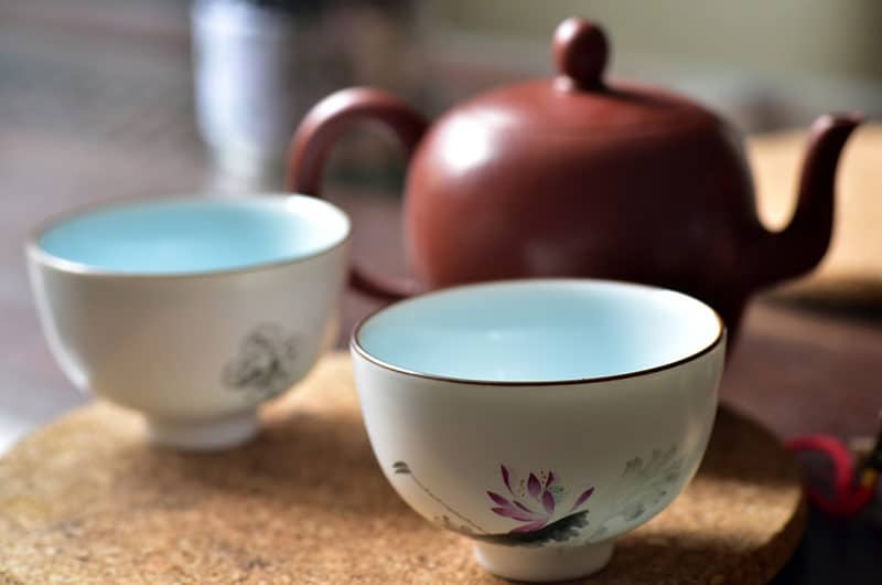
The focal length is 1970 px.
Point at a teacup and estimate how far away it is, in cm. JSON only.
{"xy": [540, 412], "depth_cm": 33.6}
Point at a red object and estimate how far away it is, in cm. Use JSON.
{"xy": [583, 187], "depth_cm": 41.3}
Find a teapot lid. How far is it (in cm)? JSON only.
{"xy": [585, 95], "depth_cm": 43.1}
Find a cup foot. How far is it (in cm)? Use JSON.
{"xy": [544, 561], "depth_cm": 36.3}
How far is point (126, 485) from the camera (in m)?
0.41
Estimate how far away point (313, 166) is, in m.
0.46
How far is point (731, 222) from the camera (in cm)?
42.1
